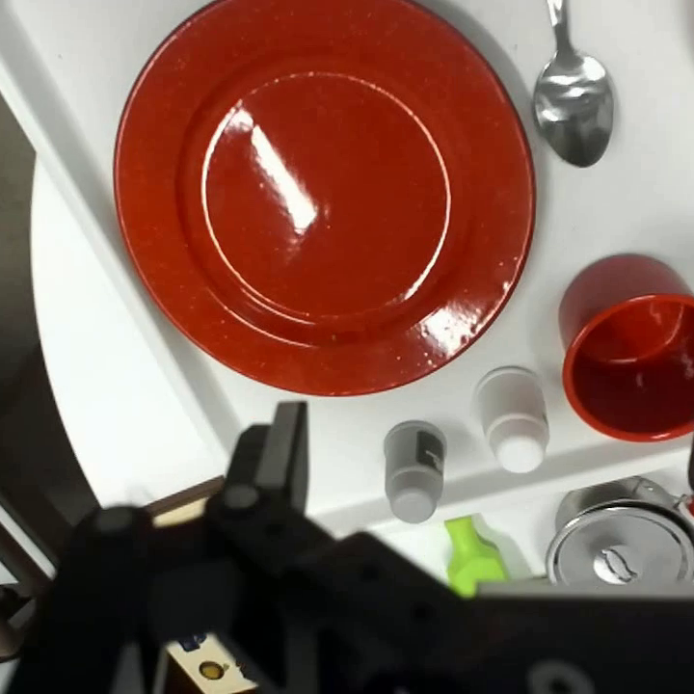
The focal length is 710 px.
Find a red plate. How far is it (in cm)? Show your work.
Location: (327, 176)
Edge pixels: (116, 197), (533, 197)
Apparent size = 533 - 116 = 417 px
Physical size ≈ 25.9 cm
Depth = focal length · physical size / apparent size = 710 · 25.9 / 417 = 44.1 cm
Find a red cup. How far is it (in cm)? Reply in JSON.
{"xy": [653, 340], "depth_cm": 45.0}
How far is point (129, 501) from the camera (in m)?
0.602
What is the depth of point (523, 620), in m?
0.085
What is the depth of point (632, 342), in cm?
45.4
